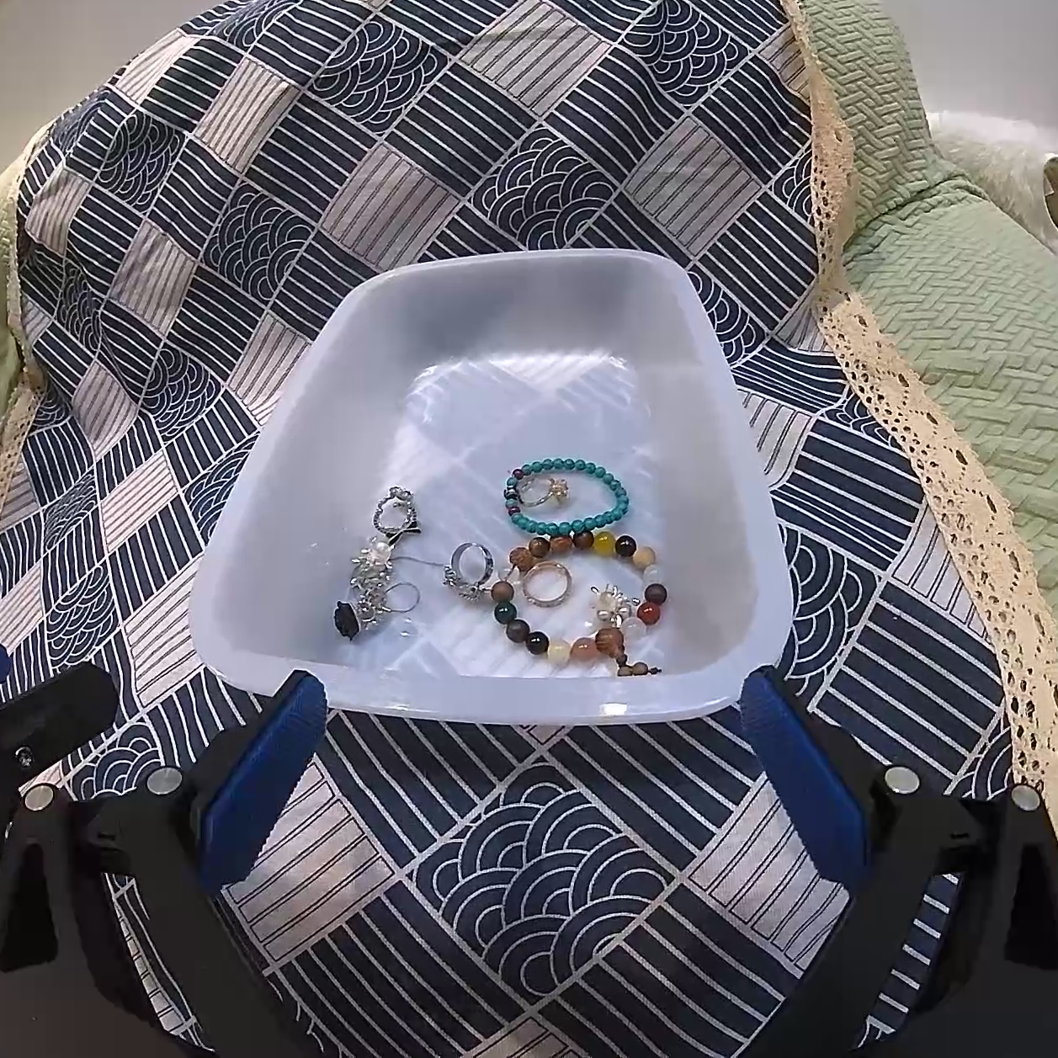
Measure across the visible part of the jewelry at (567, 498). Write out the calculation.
True size ~ 6.2 cm
Edge pixels: (504, 498), (628, 498)
Apparent size = 628 - 504 = 124 px
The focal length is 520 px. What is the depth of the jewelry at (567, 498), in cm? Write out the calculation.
Distance = focal length * true size / apparent size = 520 * 6.2 / 124 = 26.0 cm
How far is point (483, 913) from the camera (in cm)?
15.0
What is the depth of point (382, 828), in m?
0.173
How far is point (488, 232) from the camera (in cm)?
30.4
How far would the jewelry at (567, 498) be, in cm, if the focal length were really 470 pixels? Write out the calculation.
Distance = focal length * true size / apparent size = 470 * 6.2 / 124 = 23.5 cm
